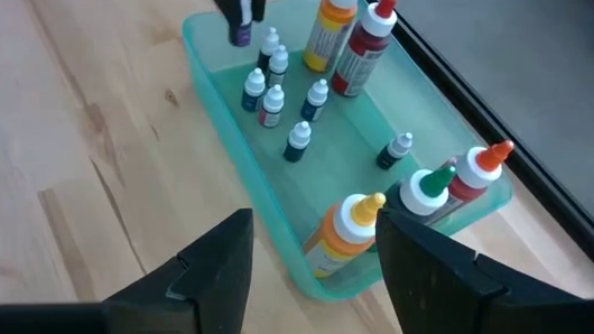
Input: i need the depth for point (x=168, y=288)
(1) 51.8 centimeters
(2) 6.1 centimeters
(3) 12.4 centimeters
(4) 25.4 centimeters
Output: 2
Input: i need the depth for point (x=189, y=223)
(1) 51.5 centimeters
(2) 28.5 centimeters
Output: 2
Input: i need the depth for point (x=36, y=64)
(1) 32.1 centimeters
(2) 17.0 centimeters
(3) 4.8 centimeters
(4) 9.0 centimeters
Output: 1
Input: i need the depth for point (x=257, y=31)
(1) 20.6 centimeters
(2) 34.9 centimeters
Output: 2
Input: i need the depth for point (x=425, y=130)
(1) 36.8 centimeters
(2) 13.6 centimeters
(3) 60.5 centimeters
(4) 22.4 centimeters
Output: 1
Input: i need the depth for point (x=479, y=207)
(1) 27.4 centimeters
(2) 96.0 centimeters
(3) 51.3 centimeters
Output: 1
